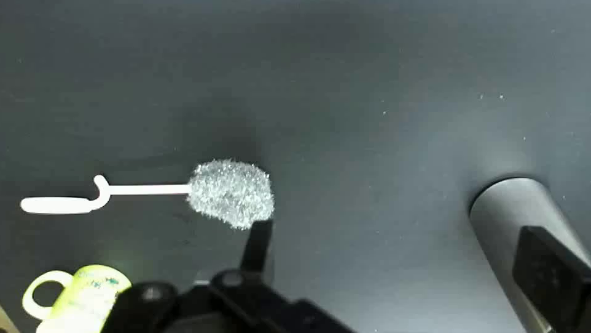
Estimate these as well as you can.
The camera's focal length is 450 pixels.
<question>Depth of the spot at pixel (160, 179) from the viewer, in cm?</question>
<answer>The depth is 54.2 cm.</answer>
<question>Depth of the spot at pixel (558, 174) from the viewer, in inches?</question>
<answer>I'd say 20.1 in.</answer>
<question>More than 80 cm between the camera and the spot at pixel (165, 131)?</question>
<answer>No.</answer>
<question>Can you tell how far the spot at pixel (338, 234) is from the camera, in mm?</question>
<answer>575 mm from the camera.</answer>
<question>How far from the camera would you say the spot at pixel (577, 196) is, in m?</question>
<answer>It's about 0.525 m away.</answer>
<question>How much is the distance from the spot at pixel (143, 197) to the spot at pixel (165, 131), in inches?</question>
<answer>Straight line: 4.0 in.</answer>
